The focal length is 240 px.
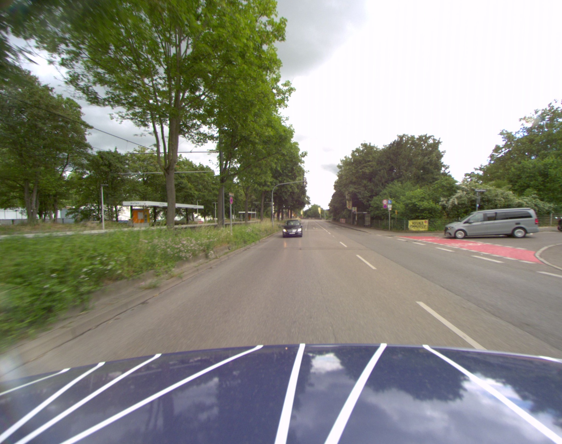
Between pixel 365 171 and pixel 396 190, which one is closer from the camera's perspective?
pixel 396 190

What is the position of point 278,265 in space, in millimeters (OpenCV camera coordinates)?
(-41, 1655, 9095)

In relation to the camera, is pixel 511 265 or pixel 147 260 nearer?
pixel 147 260

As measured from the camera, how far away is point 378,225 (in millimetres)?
31687

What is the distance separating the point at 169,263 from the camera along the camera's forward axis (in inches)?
292

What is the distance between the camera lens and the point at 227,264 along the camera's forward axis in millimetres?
9937

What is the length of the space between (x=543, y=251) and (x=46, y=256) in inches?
690

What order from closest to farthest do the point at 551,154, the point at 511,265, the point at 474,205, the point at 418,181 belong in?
1. the point at 511,265
2. the point at 474,205
3. the point at 418,181
4. the point at 551,154

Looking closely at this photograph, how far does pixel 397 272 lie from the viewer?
7.37 meters

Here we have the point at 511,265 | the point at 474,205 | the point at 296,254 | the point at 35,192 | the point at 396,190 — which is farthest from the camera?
the point at 396,190

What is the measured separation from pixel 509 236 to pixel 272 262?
16.0 metres

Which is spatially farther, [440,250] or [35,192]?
[35,192]

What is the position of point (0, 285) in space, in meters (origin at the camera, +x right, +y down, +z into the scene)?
(-3.84, 0.87, 3.71)

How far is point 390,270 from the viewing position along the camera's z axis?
7.64 meters

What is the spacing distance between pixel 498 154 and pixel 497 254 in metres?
58.3

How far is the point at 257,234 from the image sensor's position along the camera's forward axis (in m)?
19.2

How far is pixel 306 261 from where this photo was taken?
979 cm

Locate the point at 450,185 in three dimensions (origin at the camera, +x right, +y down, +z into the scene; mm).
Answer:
(15894, -3347, 20942)

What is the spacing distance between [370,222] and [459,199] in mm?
18663

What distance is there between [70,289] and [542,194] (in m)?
30.9

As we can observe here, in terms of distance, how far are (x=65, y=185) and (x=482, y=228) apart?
1360 inches

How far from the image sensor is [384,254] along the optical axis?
451 inches

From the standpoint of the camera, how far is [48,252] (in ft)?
17.2
